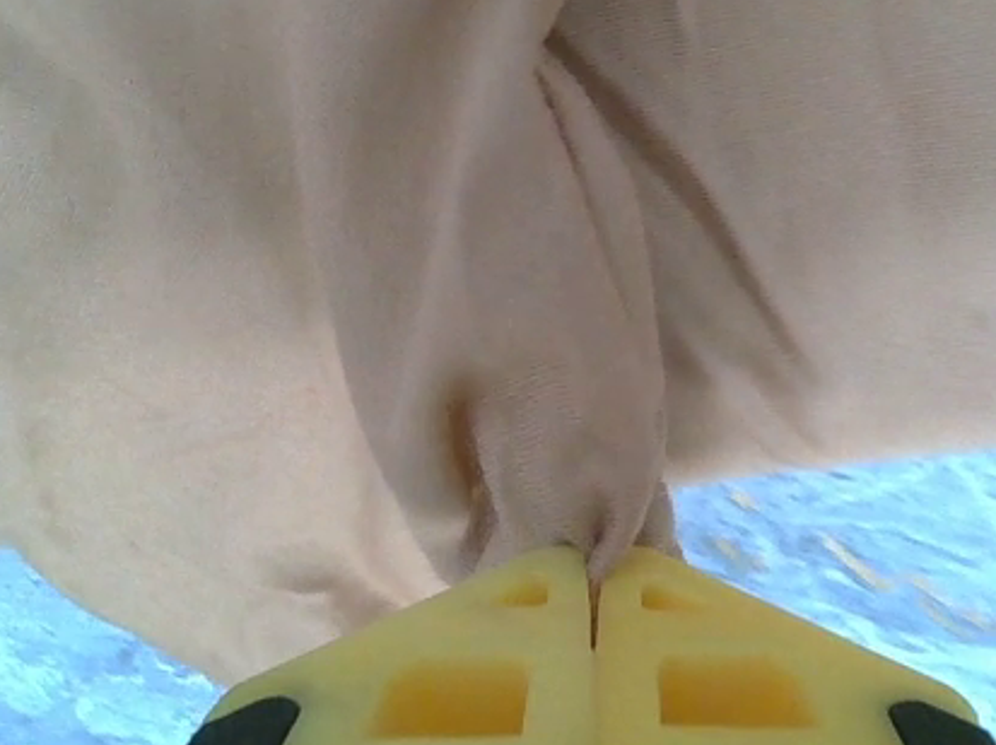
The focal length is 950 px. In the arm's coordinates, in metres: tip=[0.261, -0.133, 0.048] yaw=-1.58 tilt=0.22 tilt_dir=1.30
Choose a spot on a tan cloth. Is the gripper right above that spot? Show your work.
Tan cloth: at (391, 119)
Where the gripper would land: (644, 434)
Error right in the picture ~ -0.025 m
Error up in the picture ~ 0.044 m
Picture right, in the arm's axes = (cos(yaw), sin(yaw)) = (cos(-1.58), sin(-1.58)) = (-0.009, -1.000)
Picture up, in the arm's axes = (-sin(yaw), cos(yaw)) = (1.000, -0.009)
Move = error right * picture right + error up * picture up = -0.025 * (-0.009, -1.000) + 0.044 * (1.000, -0.009) = (0.044, 0.025) m
Goal = tip + move = (0.261, -0.133) + (0.044, 0.025) = (0.305, -0.108) m
Distance to move = sqrt(0.044**2 + 0.025**2) = 0.051 m
Lined up (within 0.02 m)? 0.051 >= 0.02, so no
